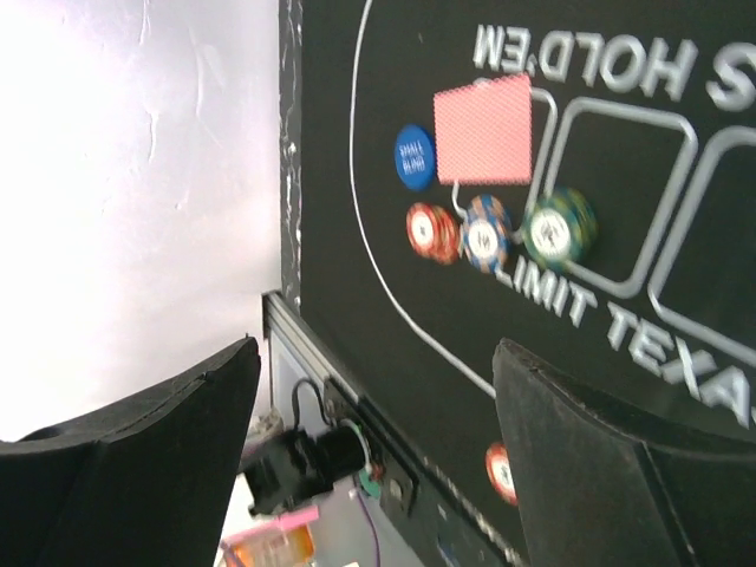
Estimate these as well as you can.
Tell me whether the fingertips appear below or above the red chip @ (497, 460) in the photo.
above
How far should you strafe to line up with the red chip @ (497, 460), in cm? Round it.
right 9 cm
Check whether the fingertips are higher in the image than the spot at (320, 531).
yes
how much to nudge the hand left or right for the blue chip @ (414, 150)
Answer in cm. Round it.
right 3 cm
